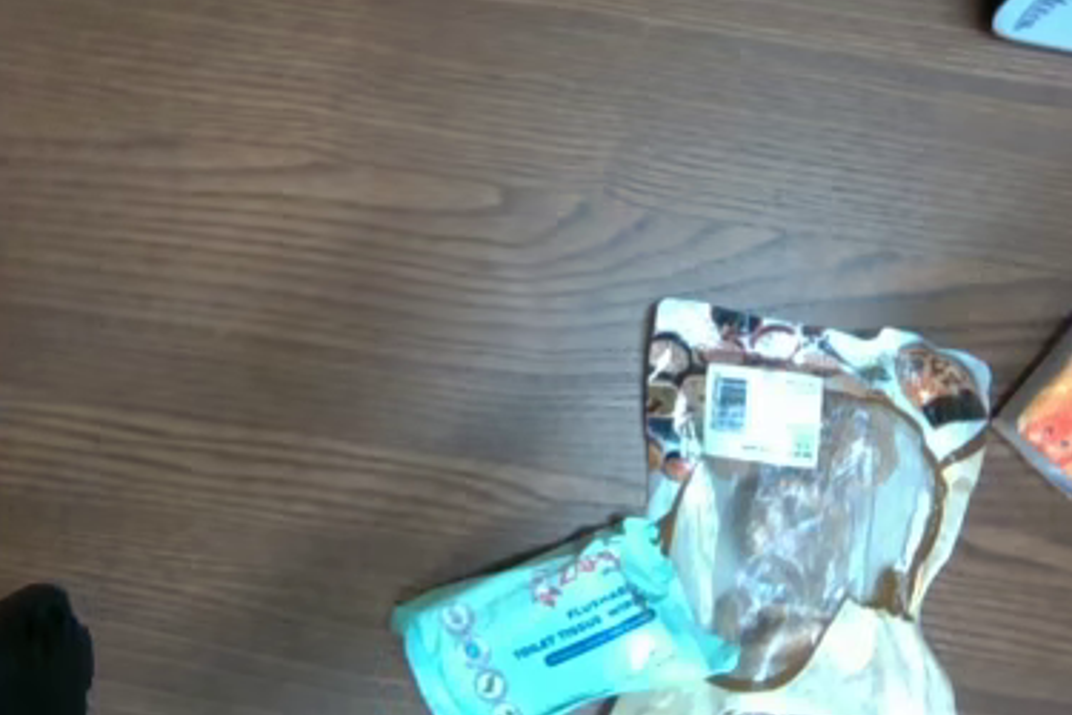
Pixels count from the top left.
Teleop here, how wide is the white barcode label near (764, 418) so I can set the jaws in centimetres?

4.8 cm.

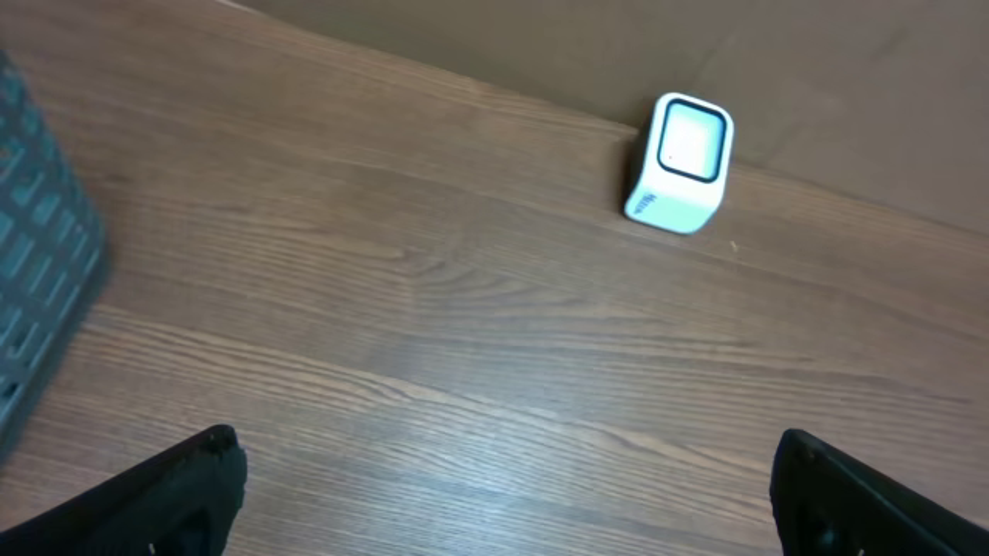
Teleop here, how wide is the white boxy barcode scanner near (685, 145) so I can set the jaws in centimetres?

9.4 cm.

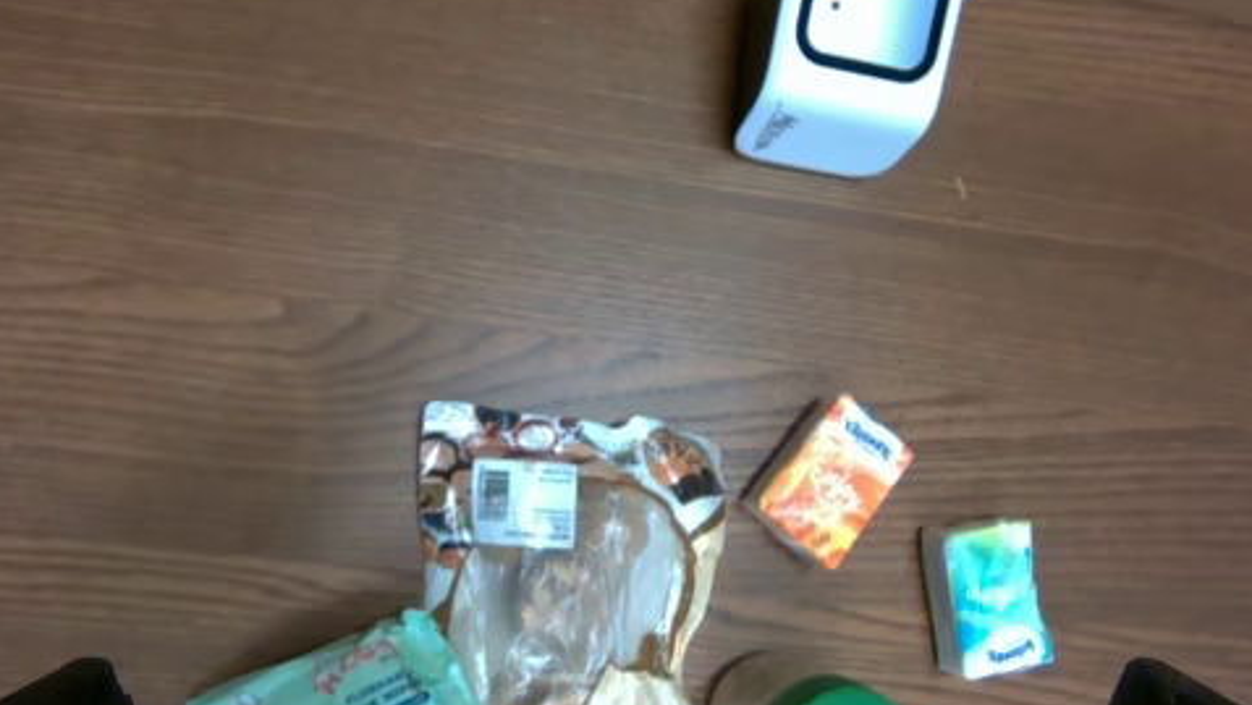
Teleop here, how wide is the small orange box near (815, 494) so I can set the jaws in centimetres?

7.5 cm.

